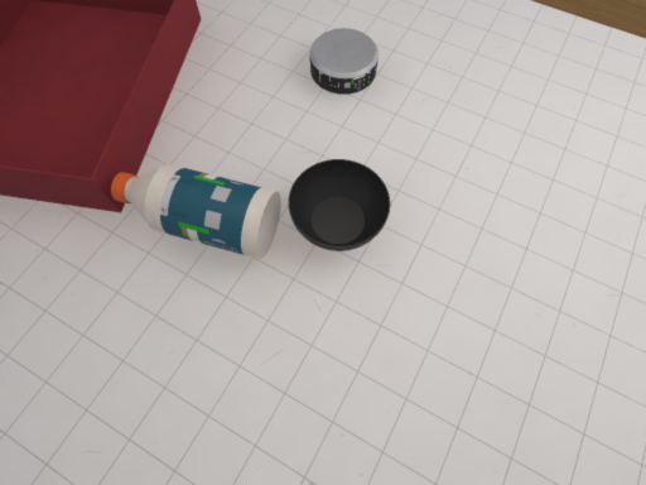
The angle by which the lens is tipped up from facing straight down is 25 degrees.
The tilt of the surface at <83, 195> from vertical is 0 degrees.
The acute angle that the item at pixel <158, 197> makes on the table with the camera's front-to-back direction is 74 degrees.
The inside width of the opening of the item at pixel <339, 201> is 9.8 cm.
